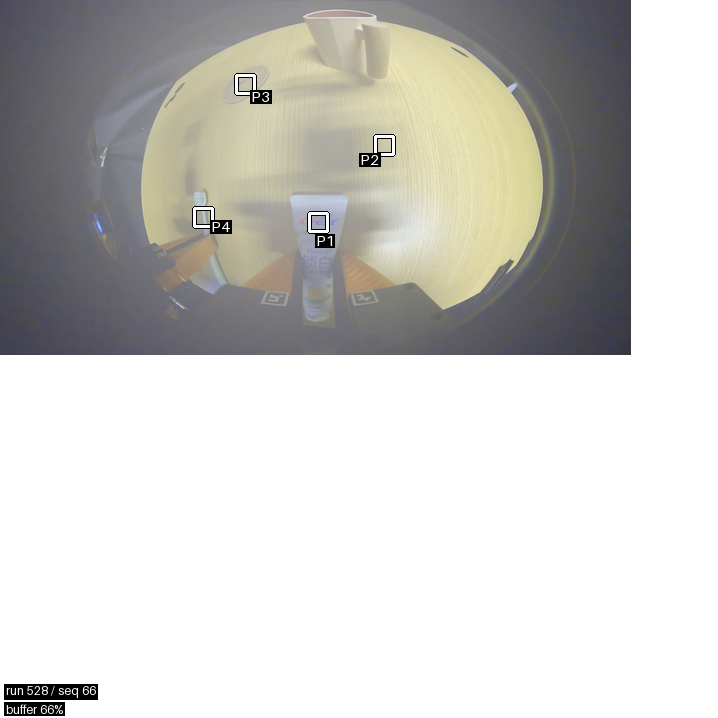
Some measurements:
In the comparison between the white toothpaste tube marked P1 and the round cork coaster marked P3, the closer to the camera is the white toothpaste tube.
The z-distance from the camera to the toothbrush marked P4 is 18 cm.
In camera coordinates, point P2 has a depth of 14 cm.
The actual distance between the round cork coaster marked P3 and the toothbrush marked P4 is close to 25 cm.
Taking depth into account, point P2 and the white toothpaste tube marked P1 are 10 cm apart.
